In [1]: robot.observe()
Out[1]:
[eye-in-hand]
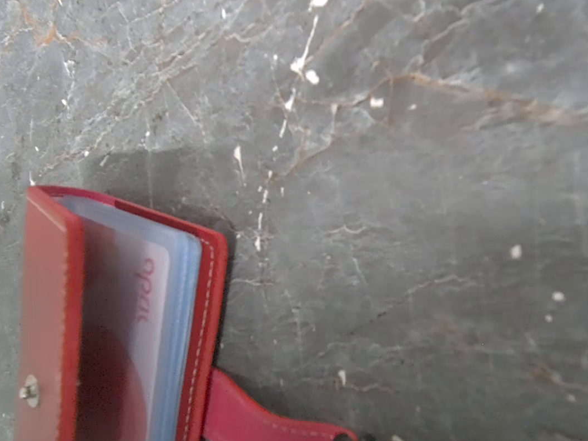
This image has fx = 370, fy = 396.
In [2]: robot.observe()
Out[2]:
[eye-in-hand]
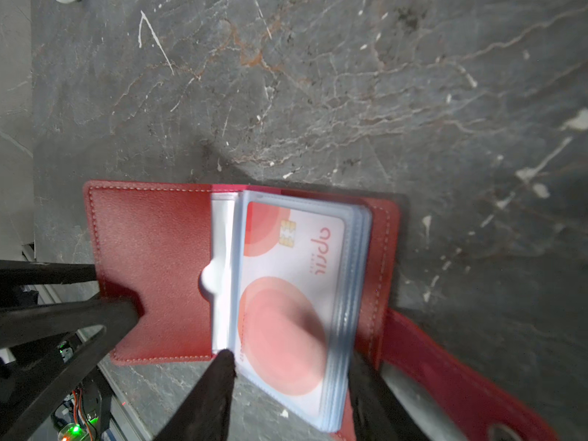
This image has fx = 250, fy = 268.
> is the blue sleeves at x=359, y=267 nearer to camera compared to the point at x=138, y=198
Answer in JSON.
{"result": true}
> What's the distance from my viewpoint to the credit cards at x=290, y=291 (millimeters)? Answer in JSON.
{"result_mm": 114}
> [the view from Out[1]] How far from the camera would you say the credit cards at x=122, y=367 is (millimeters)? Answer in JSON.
{"result_mm": 123}
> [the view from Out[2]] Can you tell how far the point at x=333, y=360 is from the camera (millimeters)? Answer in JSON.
{"result_mm": 103}
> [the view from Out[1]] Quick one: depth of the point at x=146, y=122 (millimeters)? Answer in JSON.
{"result_mm": 145}
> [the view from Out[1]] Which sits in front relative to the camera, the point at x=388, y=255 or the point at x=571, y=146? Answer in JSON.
{"result": "point at x=571, y=146"}
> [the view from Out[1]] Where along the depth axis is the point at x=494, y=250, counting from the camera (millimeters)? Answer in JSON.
{"result_mm": 78}
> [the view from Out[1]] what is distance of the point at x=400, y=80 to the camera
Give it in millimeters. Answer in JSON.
{"result_mm": 91}
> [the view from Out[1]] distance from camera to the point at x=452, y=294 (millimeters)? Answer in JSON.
{"result_mm": 83}
